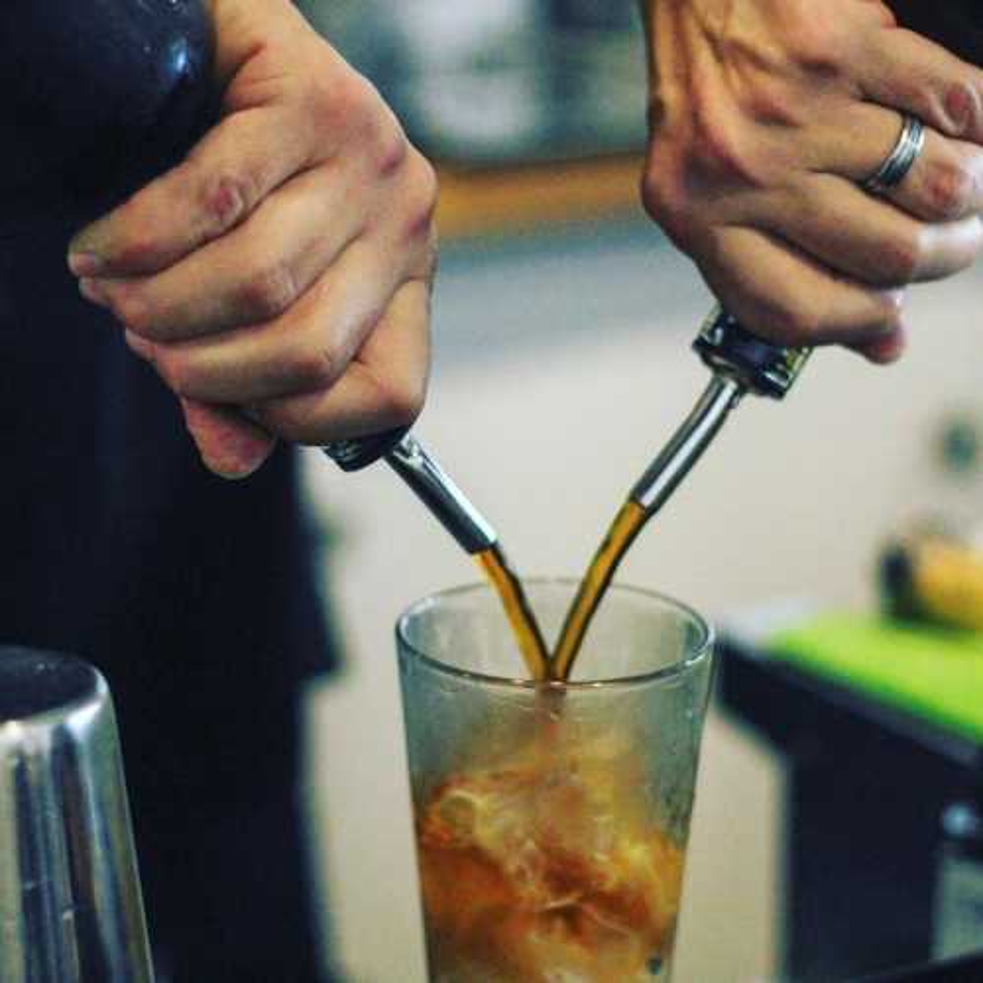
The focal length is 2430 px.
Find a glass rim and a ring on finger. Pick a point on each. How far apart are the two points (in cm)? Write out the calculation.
Glass rim: at (565, 687), depth ≈ 55.7 cm
Ring on finger: at (897, 158), depth ≈ 65.1 cm
Difference across the image ≈ 16.3 cm
Depth difference = 65.1 - 55.7 = 9.4 cm
Distance = √(difference across the image² + depth difference²) = √(16.3² + 9.4²) = 18.8 cm
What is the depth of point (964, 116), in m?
0.658
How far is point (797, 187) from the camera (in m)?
0.658
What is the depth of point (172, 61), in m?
0.518
